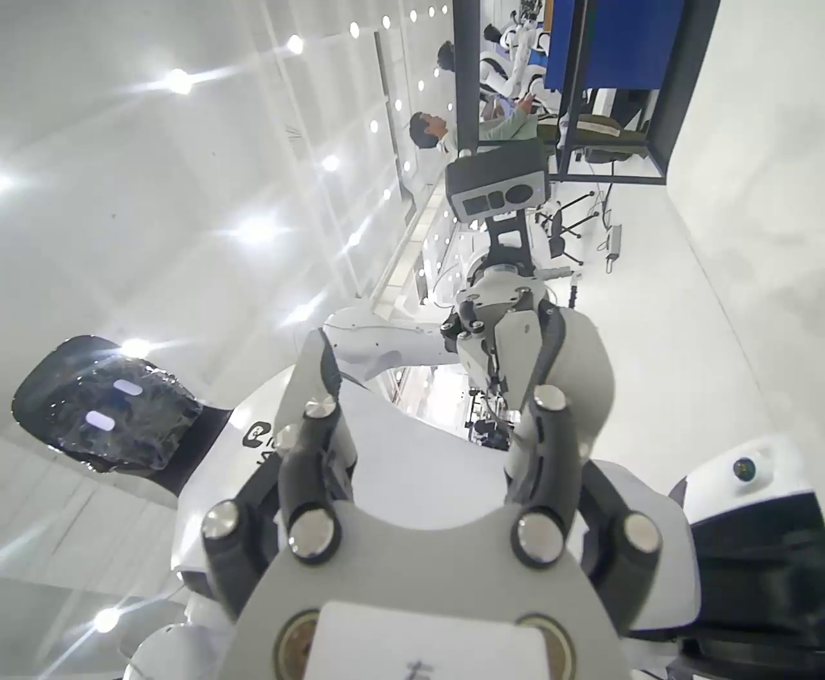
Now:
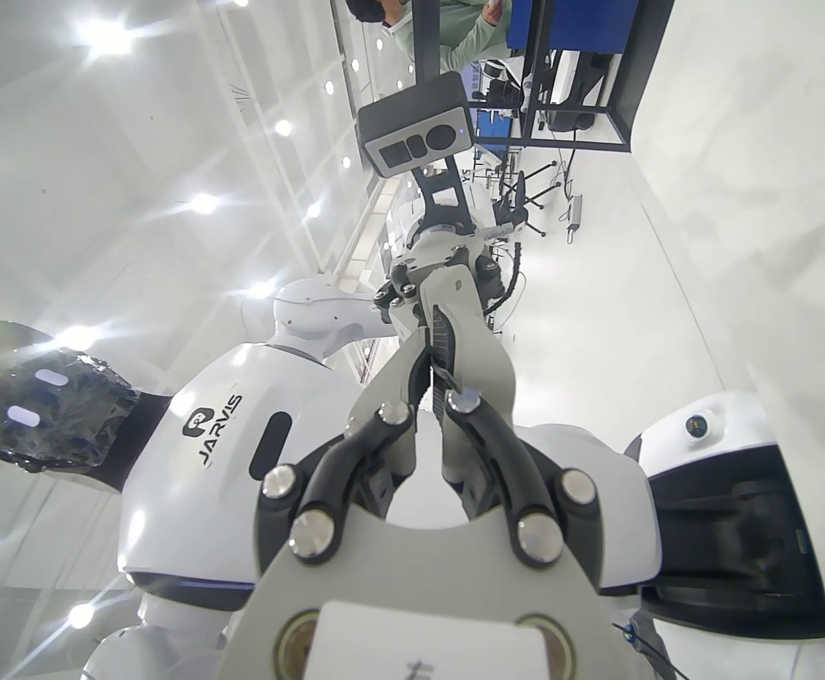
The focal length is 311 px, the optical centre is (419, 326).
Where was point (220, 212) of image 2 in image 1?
[271, 239]
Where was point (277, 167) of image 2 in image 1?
[322, 198]
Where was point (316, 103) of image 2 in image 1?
[362, 141]
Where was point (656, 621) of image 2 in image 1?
[696, 676]
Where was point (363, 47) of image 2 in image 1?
[405, 88]
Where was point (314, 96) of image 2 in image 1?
[360, 134]
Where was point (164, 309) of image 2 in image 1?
[211, 326]
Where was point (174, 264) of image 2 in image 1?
[225, 285]
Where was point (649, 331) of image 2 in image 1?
[696, 368]
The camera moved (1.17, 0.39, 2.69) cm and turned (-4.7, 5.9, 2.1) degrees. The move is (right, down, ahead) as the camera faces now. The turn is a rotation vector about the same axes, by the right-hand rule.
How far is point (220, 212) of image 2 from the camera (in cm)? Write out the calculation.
Same point in image 1: (271, 239)
Lens distortion: too large to triangulate
Depth: about 363.2 cm
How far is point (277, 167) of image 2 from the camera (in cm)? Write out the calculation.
Same point in image 1: (322, 198)
Lens distortion: small
Corrected for the turn = (322, 198) rotated by (4.7, -5.9, -2.1) degrees = (275, 166)
Shift in x = 275 - 277 = -2 px, too small to triangulate
Depth: about 422.9 cm
